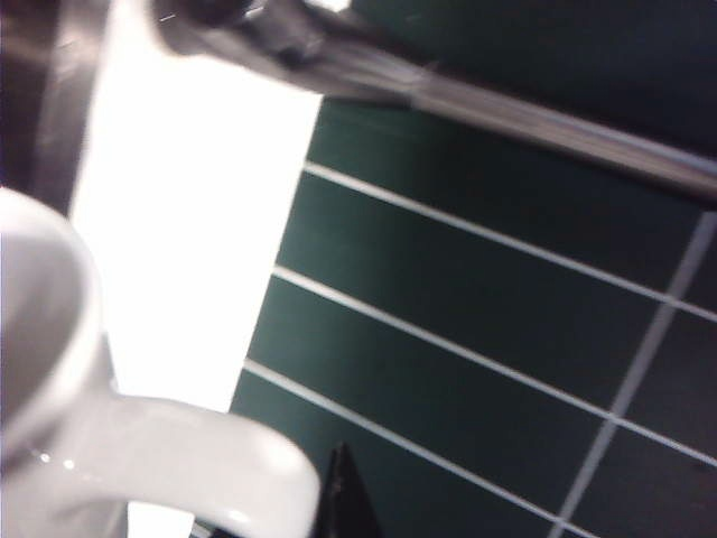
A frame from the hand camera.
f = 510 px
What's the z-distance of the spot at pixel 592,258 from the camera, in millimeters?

298mm

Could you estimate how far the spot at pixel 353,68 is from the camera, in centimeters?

23.9cm

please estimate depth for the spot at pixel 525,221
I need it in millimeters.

307mm

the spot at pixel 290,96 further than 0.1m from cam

yep

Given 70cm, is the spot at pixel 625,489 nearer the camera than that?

yep

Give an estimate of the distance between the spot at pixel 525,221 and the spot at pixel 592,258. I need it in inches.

1.7in

